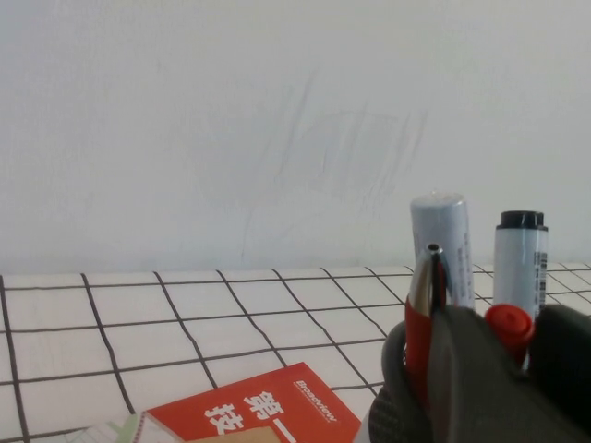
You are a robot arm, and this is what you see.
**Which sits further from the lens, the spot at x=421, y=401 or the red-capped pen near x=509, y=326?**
The spot at x=421, y=401

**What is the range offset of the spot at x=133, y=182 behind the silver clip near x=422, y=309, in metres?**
0.23 m

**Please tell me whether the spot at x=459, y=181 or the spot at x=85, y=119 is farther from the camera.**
The spot at x=459, y=181

